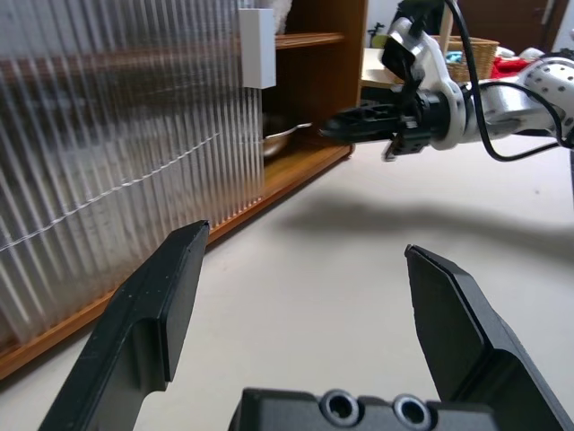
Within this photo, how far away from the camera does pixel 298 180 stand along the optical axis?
39.8 cm

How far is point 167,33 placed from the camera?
22.0 cm

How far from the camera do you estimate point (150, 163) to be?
23.5cm

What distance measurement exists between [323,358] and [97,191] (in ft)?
0.556

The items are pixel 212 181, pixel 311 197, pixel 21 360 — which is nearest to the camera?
pixel 21 360

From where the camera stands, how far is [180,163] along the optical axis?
25.4cm

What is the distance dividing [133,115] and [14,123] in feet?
0.206

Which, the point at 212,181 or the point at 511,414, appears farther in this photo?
the point at 212,181

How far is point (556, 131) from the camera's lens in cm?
32.0

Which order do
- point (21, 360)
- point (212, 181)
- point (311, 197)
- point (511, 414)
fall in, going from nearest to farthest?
1. point (511, 414)
2. point (21, 360)
3. point (212, 181)
4. point (311, 197)

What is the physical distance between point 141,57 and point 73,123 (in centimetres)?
5.7

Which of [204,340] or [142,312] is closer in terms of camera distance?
[142,312]

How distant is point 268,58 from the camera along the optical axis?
0.273 metres

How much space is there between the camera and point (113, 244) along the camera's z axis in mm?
228

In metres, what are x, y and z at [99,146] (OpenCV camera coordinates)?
(-0.109, -0.041, 0.204)

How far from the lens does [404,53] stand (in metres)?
0.331

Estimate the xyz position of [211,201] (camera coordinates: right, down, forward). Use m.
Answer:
(-0.062, -0.013, 0.289)

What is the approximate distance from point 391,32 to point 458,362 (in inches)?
13.32

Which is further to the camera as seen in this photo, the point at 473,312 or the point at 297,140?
the point at 297,140

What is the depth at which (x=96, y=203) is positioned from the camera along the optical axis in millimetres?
212

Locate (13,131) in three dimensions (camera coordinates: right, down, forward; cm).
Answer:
(-13.3, -4.2, 17.0)

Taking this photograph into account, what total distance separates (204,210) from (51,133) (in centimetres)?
12.3

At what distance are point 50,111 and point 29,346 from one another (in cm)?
13.2
